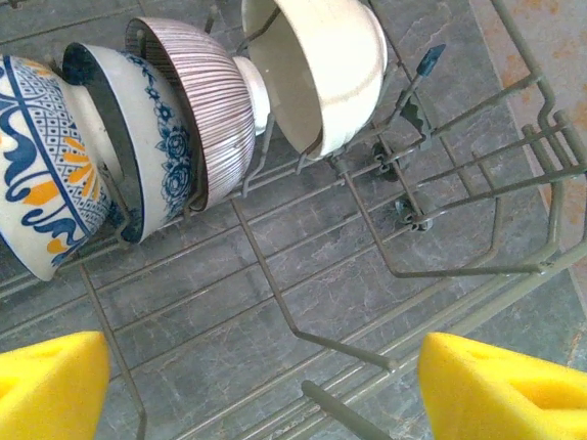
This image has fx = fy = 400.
Trimming one side off the image so that the striped bowl @ (193, 102) stays in, which side goes, the right or left?
Answer:
Right.
To blur out the part of the striped bowl @ (193, 102) for privacy, which half of the image should I blur, right or left?
Answer:
Left.
